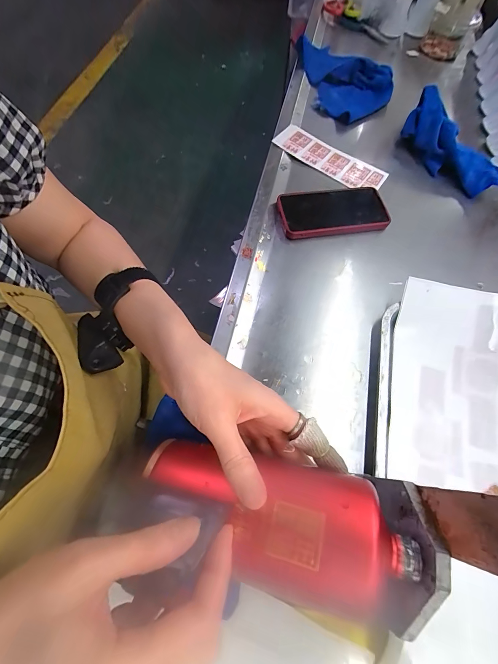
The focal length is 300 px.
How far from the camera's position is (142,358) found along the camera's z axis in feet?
1.503

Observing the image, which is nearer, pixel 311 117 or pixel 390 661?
pixel 390 661

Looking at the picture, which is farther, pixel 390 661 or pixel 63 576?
pixel 390 661

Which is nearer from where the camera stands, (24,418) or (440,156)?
(24,418)

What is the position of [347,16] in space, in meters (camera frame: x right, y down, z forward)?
(0.250, -0.801, 0.757)

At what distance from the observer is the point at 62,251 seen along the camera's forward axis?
0.321 m

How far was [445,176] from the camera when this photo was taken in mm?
546

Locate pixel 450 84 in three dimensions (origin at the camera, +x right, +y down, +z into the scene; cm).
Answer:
(52.9, -64.9, 78.5)

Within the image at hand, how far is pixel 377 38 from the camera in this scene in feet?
2.393

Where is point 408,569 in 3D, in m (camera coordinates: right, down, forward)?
(0.106, 0.158, 0.199)

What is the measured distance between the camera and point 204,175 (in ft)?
5.356

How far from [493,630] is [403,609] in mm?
142

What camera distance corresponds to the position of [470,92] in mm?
731

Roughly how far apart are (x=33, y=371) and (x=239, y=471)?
153 millimetres

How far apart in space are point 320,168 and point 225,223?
2.946ft

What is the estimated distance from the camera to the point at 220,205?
164.1cm

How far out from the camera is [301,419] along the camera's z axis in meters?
0.237

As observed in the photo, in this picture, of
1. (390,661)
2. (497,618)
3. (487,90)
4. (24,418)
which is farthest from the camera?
(487,90)

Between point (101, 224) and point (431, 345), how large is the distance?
1.392ft

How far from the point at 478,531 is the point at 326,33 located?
1.136 meters

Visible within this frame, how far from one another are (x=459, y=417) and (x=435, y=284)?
16.8 cm

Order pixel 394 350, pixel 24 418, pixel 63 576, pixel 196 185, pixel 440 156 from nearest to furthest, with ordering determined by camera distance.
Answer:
pixel 63 576 < pixel 24 418 < pixel 394 350 < pixel 440 156 < pixel 196 185

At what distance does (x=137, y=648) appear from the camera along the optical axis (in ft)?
0.443
